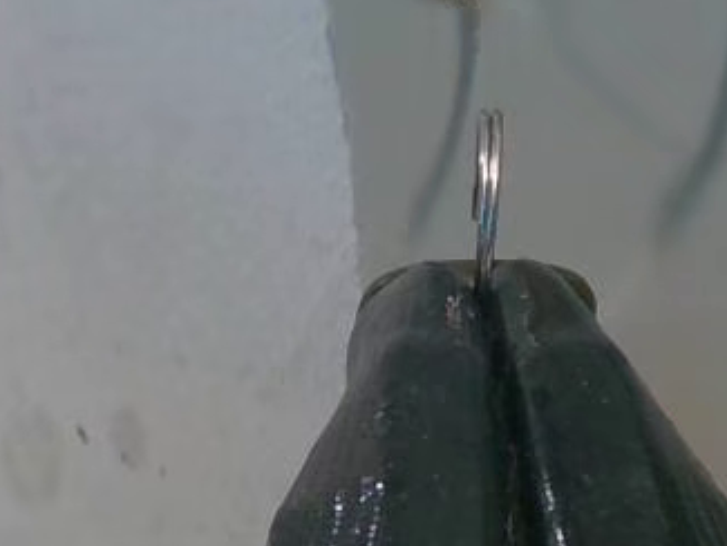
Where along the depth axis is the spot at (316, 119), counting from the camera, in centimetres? Looks like 24.5 cm.
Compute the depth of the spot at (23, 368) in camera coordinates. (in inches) 17.7 in.
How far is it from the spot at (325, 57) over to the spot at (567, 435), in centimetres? Roughly 18.5 cm in a straight line.
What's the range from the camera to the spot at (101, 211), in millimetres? 352 mm.
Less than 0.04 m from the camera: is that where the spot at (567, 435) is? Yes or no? no
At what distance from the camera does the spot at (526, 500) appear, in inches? Approximately 2.5 in.
